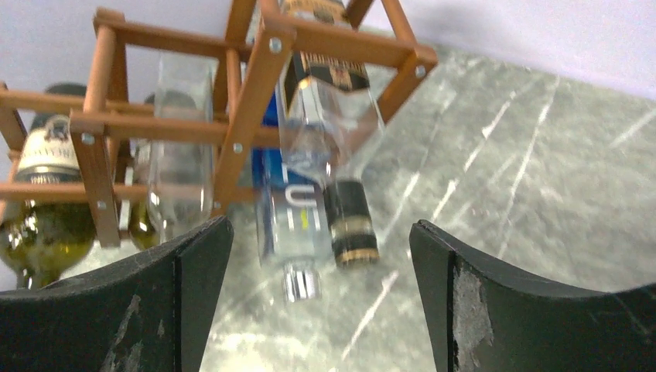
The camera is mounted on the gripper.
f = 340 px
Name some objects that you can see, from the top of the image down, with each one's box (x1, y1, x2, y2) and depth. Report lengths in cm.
brown wooden wine rack: [0, 0, 438, 247]; 23.5 cm
clear glass bottle: [276, 0, 384, 267]; 22.5 cm
clear glass bottle: [147, 53, 214, 243]; 28.6 cm
green wine bottle: [0, 84, 96, 289]; 31.4 cm
green wine bottle: [128, 95, 159, 250]; 35.8 cm
clear glass bottle: [252, 100, 331, 302]; 29.1 cm

